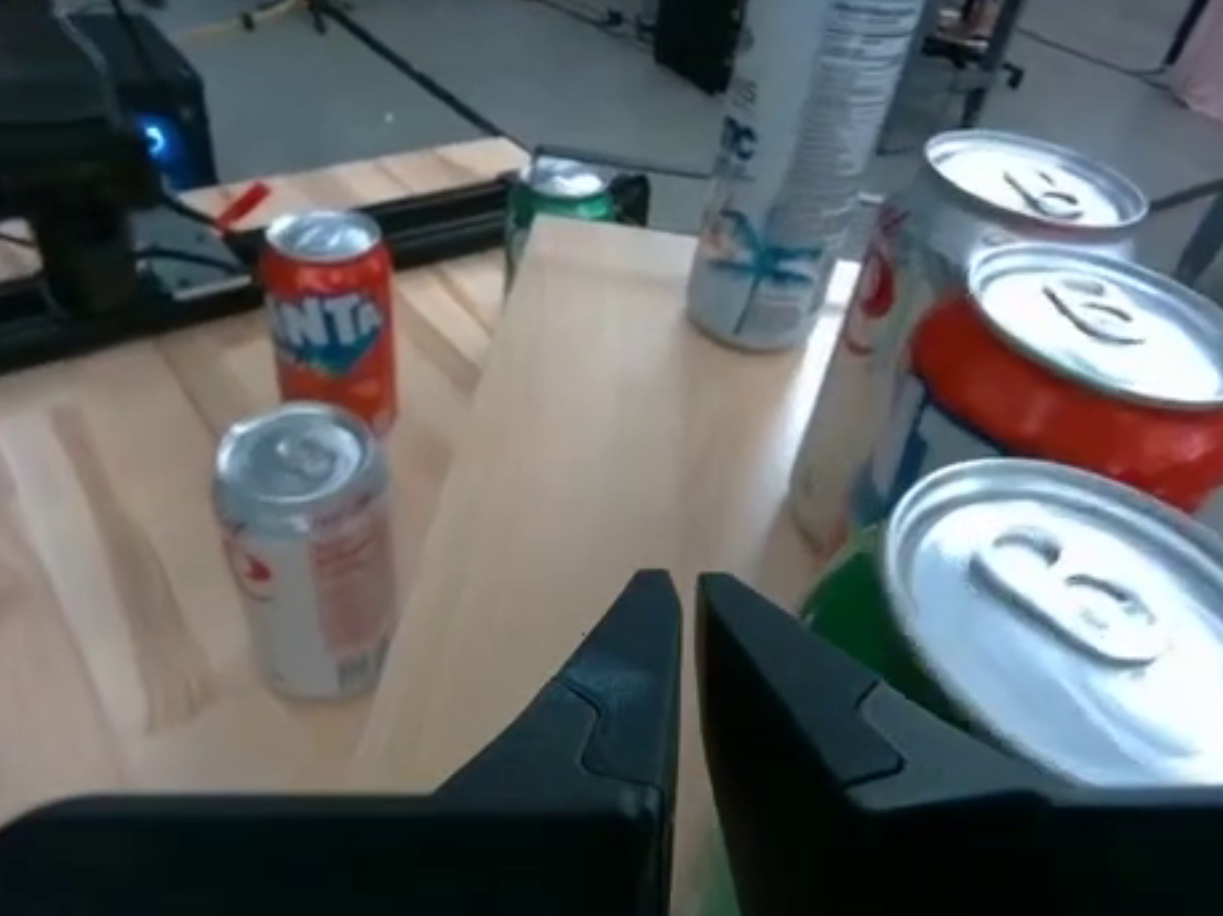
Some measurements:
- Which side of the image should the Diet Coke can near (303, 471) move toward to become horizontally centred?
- right
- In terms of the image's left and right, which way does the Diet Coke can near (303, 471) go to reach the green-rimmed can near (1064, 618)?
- right
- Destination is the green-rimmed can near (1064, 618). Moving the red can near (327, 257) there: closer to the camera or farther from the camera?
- closer
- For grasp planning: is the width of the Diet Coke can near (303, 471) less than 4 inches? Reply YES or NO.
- YES
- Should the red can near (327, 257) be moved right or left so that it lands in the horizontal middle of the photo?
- right
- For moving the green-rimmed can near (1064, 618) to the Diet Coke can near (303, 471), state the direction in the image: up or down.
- up
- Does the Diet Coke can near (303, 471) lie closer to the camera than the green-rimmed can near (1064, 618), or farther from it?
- farther
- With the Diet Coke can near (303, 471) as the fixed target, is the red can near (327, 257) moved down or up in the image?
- down
